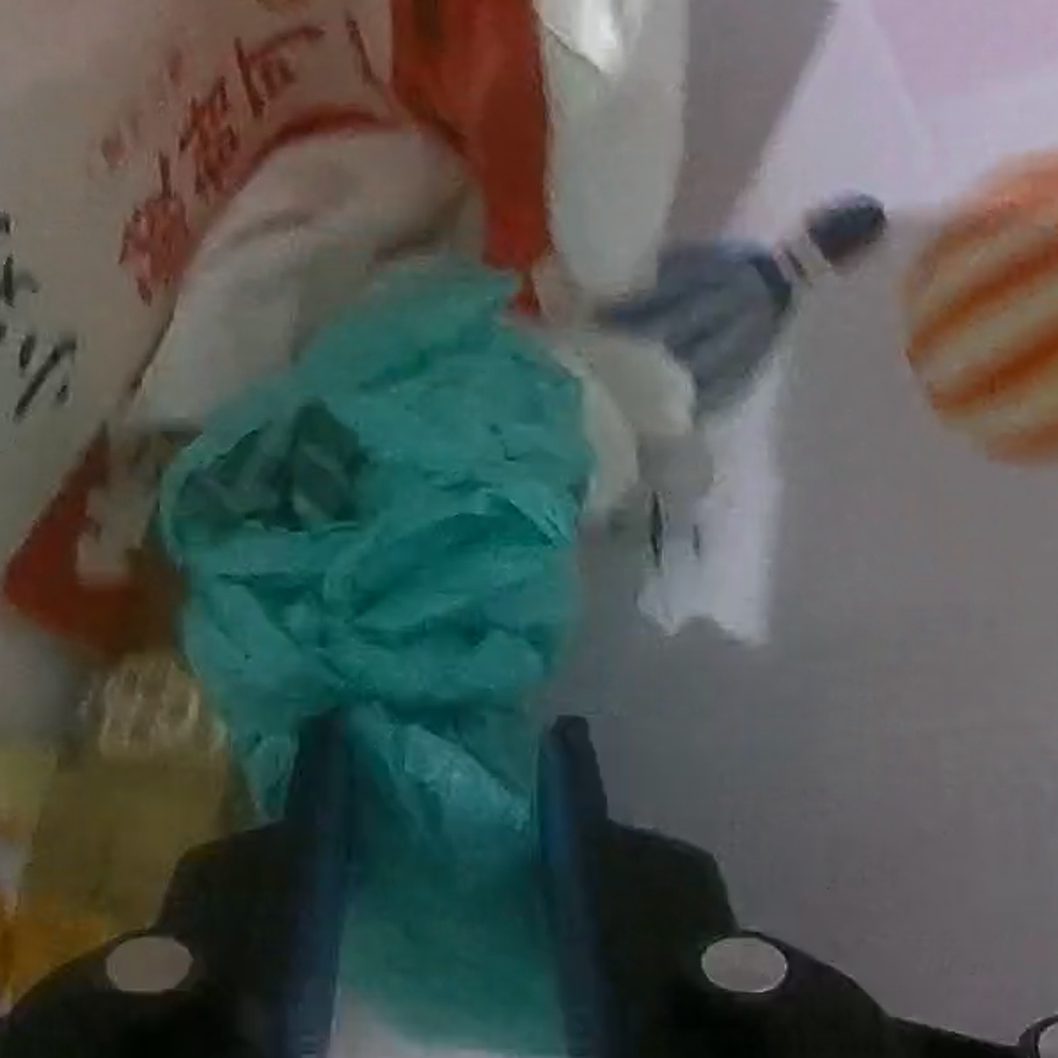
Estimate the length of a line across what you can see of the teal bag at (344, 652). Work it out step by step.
Real span ≈ 4.6 cm
Opposite edges: (181, 644), (556, 663)
Span in the image = √((556 - 181)² + (663 - 644)²) = 375 px
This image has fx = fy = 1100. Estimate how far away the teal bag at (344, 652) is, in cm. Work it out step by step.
Distance = focal length · real span / span in the image = 1100 · 4.6 / 375 = 13.5 cm
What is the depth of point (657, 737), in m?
0.164
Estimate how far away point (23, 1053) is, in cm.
6.8
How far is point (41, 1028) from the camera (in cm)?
7.0
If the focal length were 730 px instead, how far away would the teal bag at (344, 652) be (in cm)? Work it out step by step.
Distance = focal length · real span / span in the image = 730 · 4.6 / 375 = 9.0 cm
